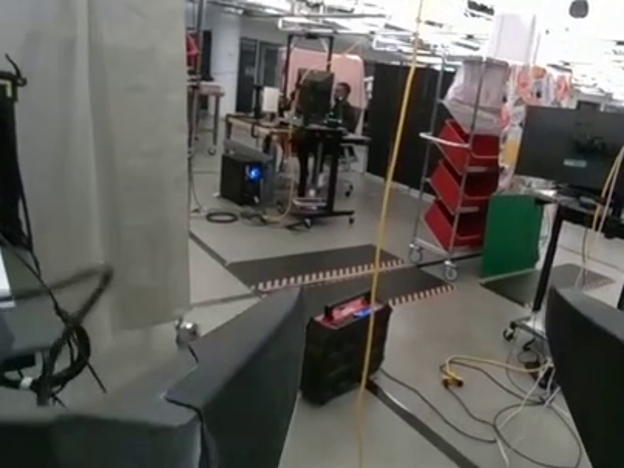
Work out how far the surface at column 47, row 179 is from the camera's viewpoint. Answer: approx. 75.9 in
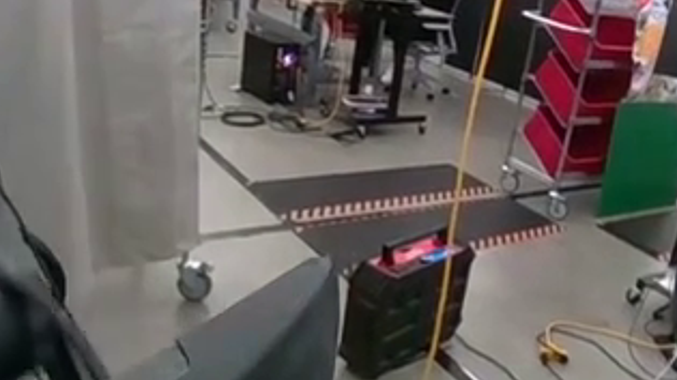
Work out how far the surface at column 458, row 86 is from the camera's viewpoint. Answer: approx. 223.2 in
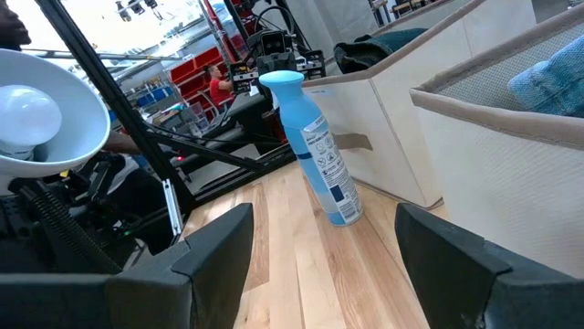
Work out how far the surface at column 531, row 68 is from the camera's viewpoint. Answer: approx. 6.9 in
